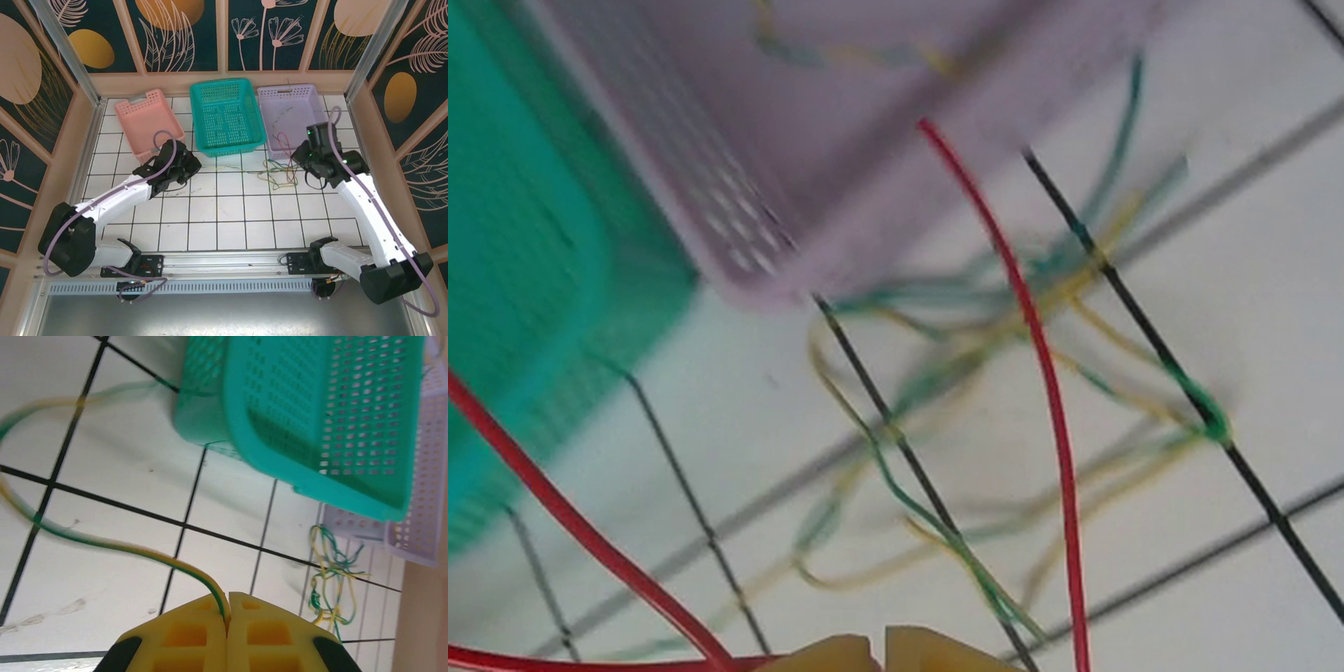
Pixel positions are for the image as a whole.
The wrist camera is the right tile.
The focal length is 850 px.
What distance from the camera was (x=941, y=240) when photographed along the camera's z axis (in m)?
0.33

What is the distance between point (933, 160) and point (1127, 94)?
0.326ft

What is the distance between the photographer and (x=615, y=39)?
33.4cm

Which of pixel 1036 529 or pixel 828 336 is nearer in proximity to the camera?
pixel 1036 529

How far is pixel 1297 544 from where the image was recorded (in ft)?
0.89

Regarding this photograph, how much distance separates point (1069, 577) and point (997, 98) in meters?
0.17

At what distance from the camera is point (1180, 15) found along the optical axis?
295 millimetres

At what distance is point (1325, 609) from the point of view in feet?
0.88

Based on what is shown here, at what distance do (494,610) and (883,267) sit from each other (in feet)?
0.89

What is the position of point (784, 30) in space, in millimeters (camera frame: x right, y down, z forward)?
(-47, -128, 358)

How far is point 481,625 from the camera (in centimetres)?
41.2

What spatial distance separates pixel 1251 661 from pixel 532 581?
1.051 ft

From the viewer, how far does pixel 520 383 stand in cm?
27.0

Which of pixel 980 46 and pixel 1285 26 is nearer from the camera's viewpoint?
pixel 1285 26

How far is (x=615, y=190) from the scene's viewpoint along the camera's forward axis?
1.226 ft

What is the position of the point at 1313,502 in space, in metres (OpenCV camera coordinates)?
(0.133, 0.053, 0.271)

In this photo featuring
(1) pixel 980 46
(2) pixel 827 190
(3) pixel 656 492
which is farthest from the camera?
(3) pixel 656 492
